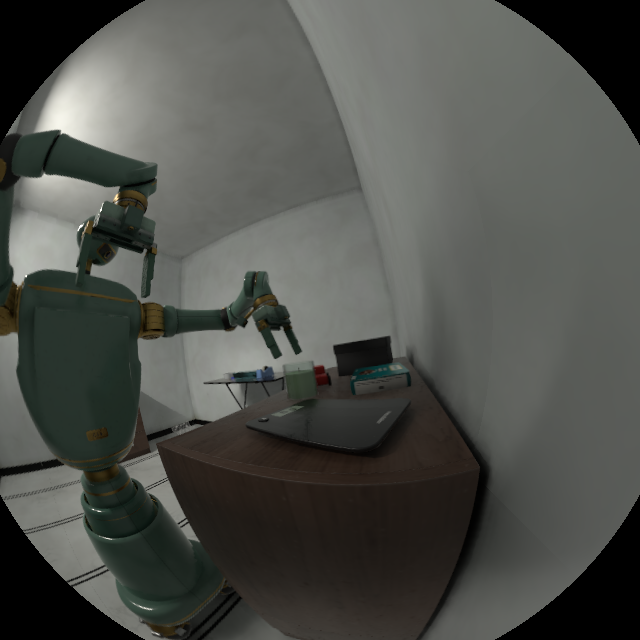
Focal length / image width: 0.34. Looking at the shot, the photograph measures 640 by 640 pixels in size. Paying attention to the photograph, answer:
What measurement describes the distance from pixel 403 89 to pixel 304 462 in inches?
15.73

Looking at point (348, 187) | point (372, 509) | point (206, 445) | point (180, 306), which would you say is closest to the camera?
point (372, 509)

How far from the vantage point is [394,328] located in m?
2.048

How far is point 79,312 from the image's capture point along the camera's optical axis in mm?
275

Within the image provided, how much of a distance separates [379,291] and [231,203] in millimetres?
1924

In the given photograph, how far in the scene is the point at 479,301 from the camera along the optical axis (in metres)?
0.146

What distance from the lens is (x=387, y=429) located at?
0.712 feet

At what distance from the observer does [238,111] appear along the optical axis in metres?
1.016

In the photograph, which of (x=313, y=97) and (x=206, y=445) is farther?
(x=313, y=97)

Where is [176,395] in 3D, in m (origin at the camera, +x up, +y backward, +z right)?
(-1.103, -2.605, -2.096)

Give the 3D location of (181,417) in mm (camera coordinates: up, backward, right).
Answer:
(-1438, -2573, -2043)

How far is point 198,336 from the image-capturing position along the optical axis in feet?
9.330

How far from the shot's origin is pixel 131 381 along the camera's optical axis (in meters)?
0.412

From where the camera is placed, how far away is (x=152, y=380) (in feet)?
7.475

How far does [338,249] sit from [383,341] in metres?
1.749

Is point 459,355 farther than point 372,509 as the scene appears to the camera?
Yes

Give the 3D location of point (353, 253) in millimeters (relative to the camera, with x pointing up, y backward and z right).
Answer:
(700, -2223, 352)

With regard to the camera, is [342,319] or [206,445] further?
[342,319]

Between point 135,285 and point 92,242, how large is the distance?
2766 millimetres

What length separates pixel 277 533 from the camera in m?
0.167

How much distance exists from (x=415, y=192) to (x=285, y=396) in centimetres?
54.9

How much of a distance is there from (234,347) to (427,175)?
9.048ft

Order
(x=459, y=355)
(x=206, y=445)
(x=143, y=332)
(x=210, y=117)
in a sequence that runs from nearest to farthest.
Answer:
(x=459, y=355), (x=206, y=445), (x=143, y=332), (x=210, y=117)
